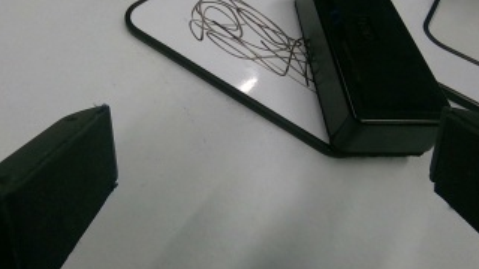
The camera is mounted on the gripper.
- Suppose the eraser gets towed away from the scribble. Which side of the eraser is at the back, right or left?
- left
- Looking at this photo, which side of the scribble holds the eraser, right or left?
- right
